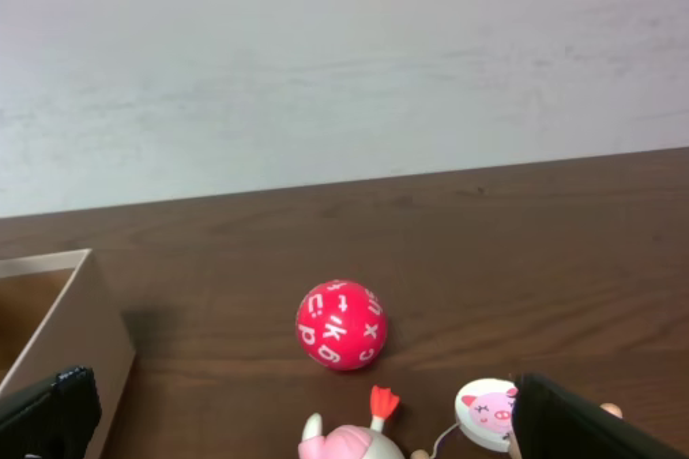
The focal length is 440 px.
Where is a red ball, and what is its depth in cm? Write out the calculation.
Pixel: (341, 318)
Edge pixels: (297, 324), (386, 324)
Size in pixels = 386 - 297 = 89 px
Actual size ≈ 5.9 cm
Distance from the camera = focal length × actual size / size in pixels = 440 × 5.9 / 89 = 29.2 cm
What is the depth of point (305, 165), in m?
0.60
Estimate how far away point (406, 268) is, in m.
0.42
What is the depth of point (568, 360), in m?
0.30
